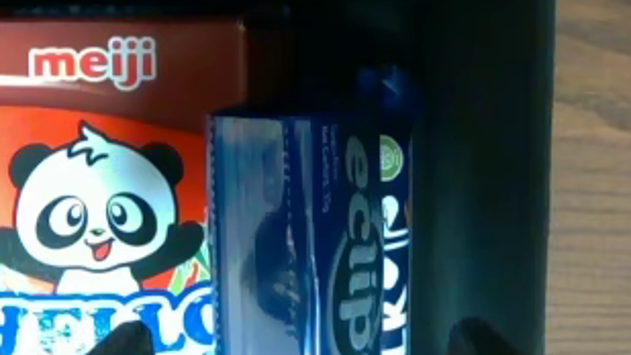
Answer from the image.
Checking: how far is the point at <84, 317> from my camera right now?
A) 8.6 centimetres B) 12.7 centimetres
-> B)
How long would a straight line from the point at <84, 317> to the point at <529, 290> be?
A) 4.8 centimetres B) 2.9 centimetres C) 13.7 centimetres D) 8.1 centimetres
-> D)
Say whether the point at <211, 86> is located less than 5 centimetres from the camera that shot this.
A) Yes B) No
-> B)
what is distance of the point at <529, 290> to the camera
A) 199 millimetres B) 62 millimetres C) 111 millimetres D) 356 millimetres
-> C)
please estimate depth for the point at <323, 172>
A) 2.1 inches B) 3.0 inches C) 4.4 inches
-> C)
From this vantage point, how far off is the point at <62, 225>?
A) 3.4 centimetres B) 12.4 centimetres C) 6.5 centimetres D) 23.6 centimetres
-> B)
